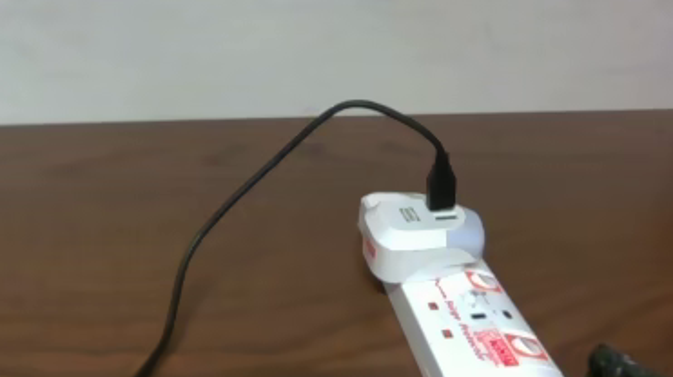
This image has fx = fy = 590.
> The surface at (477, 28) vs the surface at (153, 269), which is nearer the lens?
The surface at (153, 269)
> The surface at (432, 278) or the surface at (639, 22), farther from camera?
The surface at (639, 22)
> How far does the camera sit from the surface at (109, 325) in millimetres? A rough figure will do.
Approximately 338 millimetres
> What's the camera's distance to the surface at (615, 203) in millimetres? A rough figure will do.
Approximately 506 millimetres
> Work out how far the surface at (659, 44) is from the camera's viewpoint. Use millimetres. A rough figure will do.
Approximately 681 millimetres
